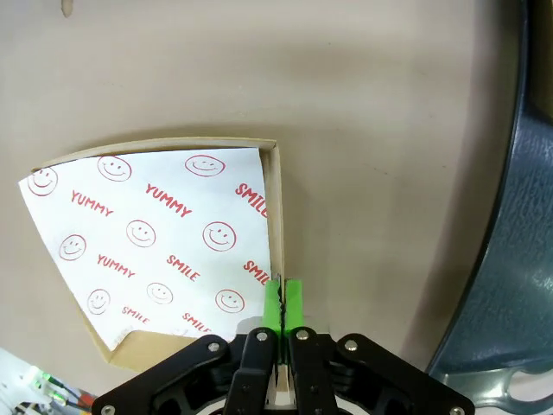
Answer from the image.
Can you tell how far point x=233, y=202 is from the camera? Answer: 13.9 cm.
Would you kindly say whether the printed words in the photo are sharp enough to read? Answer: Yes, they are readable.
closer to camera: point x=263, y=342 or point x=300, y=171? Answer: Point x=263, y=342.
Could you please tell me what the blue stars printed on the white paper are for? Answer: The paper has no blue stars; its printed designs are red smiley faces and words.
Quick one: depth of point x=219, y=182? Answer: 13.5 cm.
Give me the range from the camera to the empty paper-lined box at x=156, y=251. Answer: 15.5 cm.
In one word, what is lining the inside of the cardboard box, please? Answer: Paper
